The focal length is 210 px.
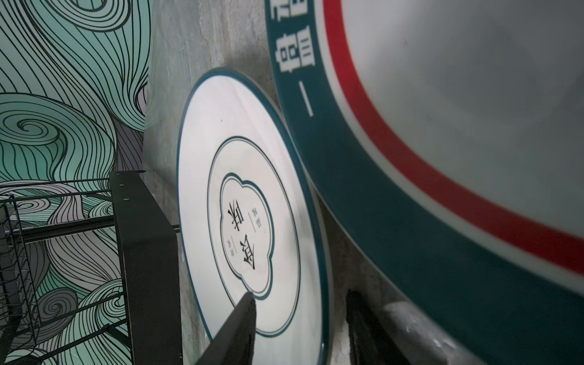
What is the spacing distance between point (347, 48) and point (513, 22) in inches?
1.70

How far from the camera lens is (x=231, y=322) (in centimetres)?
7.5

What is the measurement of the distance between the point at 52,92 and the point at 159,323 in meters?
0.458

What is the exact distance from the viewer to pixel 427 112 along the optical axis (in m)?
0.066

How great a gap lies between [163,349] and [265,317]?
0.722 ft

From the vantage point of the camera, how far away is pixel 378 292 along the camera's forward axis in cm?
8.9

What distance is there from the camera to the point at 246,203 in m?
0.156

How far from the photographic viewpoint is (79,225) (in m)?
0.749

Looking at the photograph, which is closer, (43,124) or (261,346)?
(261,346)

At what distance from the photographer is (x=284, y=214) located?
4.81 inches

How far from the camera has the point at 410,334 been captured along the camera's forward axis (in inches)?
3.20

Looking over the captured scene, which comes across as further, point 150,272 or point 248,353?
point 150,272

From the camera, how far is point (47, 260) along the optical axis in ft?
2.214

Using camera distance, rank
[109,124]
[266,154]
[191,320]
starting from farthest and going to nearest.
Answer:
[109,124] → [191,320] → [266,154]

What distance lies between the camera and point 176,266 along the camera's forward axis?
0.880 ft

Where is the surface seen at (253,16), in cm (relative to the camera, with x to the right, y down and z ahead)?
(-2.5, -10.0, 13.8)

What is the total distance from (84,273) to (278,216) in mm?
913

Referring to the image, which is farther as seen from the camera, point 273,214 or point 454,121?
point 273,214

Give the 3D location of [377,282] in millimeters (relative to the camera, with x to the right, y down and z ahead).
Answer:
(36, 39, 89)

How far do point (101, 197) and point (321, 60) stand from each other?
0.898m

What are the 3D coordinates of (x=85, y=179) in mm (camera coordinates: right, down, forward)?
(-592, -7, 628)

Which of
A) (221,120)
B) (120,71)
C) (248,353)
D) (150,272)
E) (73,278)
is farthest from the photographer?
(73,278)

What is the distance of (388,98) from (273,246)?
0.336 ft
